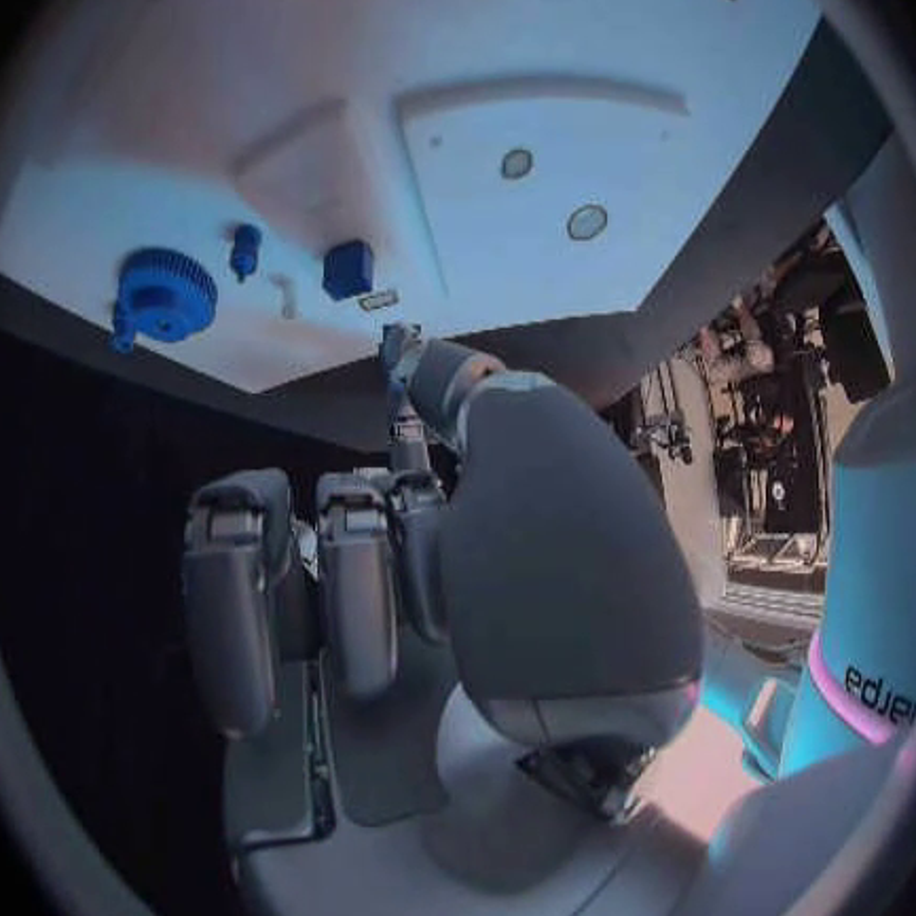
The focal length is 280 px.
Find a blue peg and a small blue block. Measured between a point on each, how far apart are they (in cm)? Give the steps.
Blue peg: at (244, 250), depth ≈ 9.3 cm
Small blue block: at (347, 265), depth ≈ 11.3 cm
Gap in the image plane ≈ 4.7 cm
Depth gap = 11.3 − 9.3 = 2.0 cm
Total distance = √(gap in the image plane² + depth gap²) = √(4.7² + 2.0²) = 5.1 cm
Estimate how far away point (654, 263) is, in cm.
15.4
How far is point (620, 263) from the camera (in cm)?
15.3
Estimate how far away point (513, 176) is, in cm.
9.6
